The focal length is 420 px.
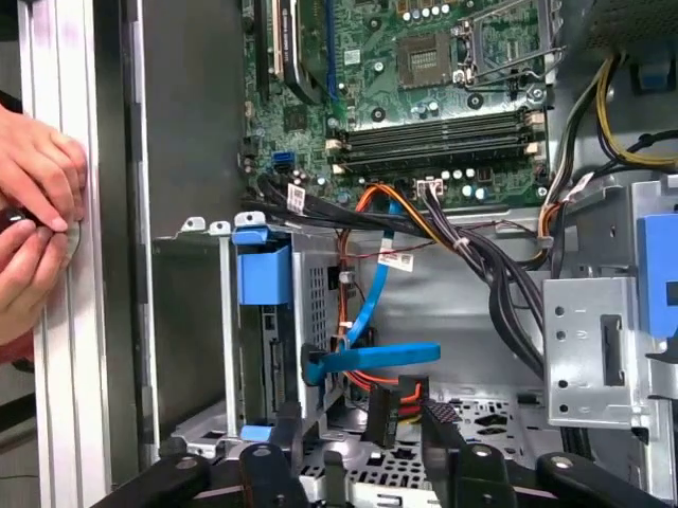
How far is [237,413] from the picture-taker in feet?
0.740

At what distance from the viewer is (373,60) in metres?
0.341

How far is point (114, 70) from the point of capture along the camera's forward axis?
222 millimetres

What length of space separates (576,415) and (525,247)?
0.571 ft

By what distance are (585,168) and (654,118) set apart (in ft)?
0.182

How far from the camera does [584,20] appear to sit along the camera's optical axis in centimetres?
23.9

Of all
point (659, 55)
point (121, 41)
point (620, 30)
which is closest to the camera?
point (121, 41)

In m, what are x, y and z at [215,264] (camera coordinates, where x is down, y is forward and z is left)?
(0.004, 0.328, 0.094)

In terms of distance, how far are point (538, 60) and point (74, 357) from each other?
52.8cm

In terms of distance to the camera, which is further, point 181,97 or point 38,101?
point 38,101

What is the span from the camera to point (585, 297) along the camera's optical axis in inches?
6.65

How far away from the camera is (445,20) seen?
32.4 centimetres

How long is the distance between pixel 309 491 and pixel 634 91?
336 mm

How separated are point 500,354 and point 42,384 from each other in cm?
48.7

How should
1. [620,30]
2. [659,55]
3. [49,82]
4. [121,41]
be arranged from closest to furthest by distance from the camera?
[121,41]
[620,30]
[659,55]
[49,82]

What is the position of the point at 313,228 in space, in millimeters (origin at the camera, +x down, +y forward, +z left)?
(-22, 309, 17)

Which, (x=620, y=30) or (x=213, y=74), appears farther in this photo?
(x=213, y=74)

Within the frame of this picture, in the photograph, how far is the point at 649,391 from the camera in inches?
6.43

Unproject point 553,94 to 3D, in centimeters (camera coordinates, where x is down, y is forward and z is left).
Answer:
(-12.3, 31.1, -16.2)

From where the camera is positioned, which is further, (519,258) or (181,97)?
(519,258)

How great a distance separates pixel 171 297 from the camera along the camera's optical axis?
0.270 m

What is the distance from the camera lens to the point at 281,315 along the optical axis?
8.67 inches

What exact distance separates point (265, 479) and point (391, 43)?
0.334 meters
